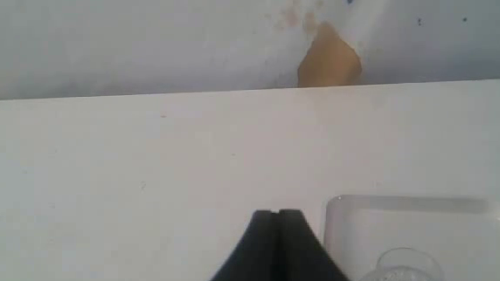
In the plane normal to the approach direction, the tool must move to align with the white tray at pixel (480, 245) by 18 cm right and 16 cm down.
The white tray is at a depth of 38 cm.
